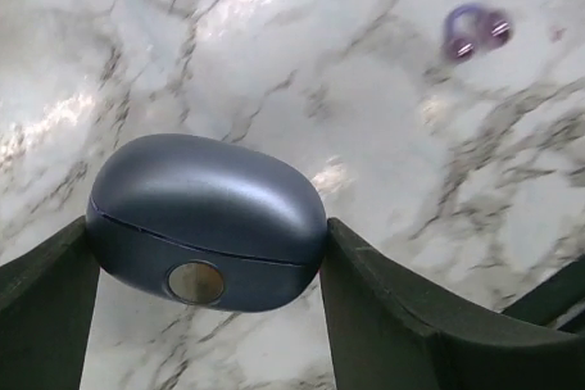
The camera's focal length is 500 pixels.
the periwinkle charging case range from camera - 12 cm
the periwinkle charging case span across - 6 cm
